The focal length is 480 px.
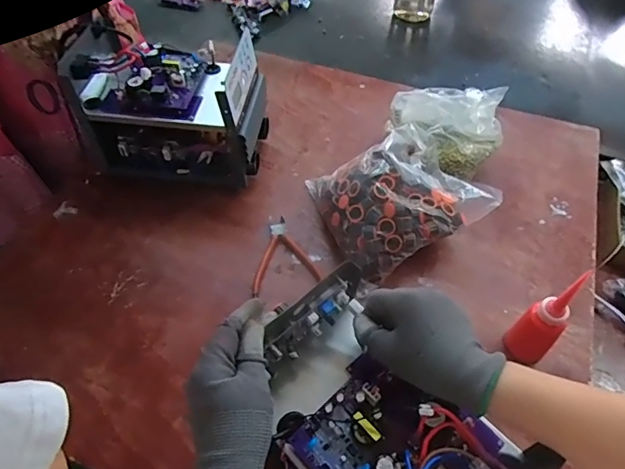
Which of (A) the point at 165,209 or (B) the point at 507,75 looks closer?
(A) the point at 165,209

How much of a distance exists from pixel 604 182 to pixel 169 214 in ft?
2.411

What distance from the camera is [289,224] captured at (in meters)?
0.710

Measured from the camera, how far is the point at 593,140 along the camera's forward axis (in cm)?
82.2

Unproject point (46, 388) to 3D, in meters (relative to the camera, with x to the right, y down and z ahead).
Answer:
(-0.115, 0.066, 0.205)

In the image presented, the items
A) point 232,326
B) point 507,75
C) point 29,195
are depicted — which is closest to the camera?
point 232,326

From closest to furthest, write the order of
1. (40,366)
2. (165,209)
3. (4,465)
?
(4,465) < (40,366) < (165,209)

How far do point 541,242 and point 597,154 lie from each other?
9.71 inches

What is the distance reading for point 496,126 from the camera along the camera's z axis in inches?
27.72

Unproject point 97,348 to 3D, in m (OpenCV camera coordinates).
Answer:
(-0.265, 0.141, 0.586)

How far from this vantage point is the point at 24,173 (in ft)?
2.629

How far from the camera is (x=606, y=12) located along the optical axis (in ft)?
4.088

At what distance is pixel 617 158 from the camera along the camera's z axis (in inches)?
33.36

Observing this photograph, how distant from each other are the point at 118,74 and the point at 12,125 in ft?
0.730

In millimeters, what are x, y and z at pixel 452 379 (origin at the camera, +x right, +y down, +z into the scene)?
(107, 111, 365)

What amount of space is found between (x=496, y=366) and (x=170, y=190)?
1.751 ft

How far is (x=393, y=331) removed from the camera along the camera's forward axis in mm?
385

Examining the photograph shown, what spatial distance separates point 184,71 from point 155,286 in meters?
0.310

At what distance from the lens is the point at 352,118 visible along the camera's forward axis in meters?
0.860

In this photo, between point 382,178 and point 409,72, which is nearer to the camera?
point 382,178

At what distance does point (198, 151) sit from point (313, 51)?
503 mm

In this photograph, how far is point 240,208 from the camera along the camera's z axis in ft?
2.372

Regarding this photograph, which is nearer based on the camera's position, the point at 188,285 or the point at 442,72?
the point at 188,285
